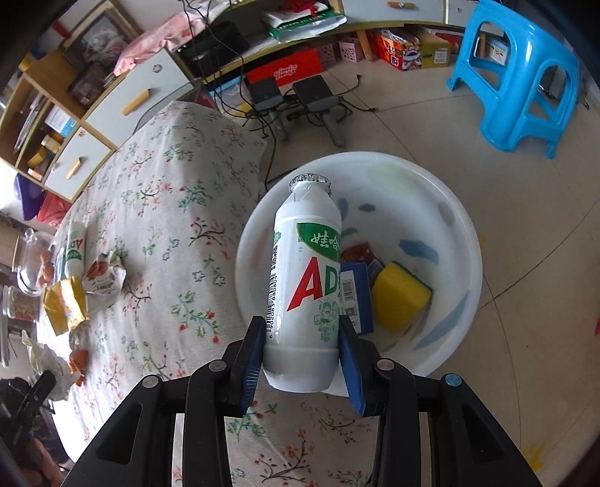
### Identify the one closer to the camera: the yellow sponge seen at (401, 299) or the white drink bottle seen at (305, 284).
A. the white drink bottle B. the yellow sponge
A.

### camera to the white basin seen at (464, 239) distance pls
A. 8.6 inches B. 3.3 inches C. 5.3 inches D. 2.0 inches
C.

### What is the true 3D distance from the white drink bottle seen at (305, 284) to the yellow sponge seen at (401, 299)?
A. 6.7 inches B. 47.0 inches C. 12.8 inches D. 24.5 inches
A.

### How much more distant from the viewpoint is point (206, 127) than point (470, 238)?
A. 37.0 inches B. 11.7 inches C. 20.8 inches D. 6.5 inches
D.

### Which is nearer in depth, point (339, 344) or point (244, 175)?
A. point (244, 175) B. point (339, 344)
B.

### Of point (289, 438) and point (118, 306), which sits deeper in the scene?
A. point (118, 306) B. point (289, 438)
A.

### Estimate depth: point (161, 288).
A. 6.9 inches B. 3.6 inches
A.

